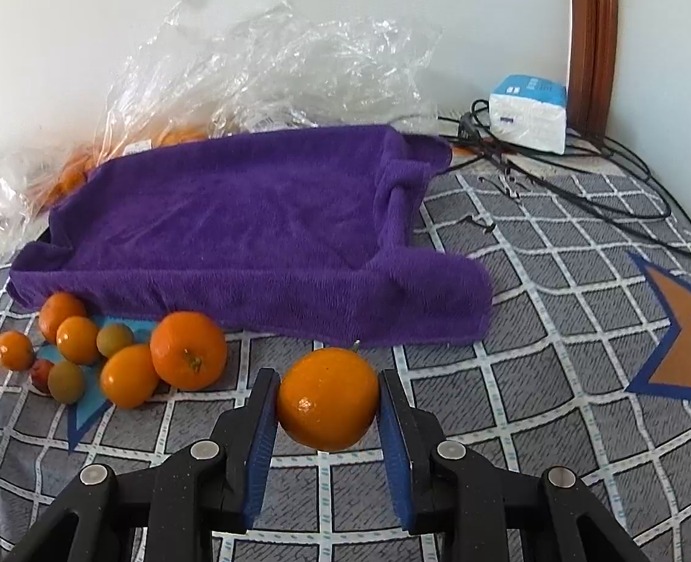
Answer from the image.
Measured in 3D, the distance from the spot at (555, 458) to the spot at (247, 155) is 352 mm.
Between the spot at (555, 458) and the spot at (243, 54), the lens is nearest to the spot at (555, 458).
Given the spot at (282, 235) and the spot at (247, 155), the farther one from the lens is the spot at (247, 155).
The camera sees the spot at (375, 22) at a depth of 324 mm.
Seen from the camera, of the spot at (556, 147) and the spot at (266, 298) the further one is the spot at (556, 147).
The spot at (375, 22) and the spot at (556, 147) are 234 mm apart.
